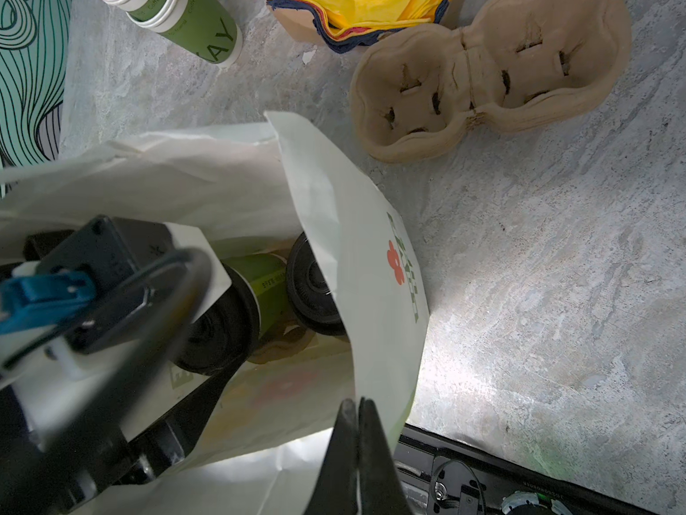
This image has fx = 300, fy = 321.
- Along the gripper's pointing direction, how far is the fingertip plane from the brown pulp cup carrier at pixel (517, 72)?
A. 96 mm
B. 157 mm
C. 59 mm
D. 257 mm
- D.
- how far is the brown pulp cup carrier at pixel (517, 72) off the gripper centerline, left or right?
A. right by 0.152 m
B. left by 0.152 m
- A.
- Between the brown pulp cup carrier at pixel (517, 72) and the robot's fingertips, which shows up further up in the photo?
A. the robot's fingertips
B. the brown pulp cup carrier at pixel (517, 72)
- B.
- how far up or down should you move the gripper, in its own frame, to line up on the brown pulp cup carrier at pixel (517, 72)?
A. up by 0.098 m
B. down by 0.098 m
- A.
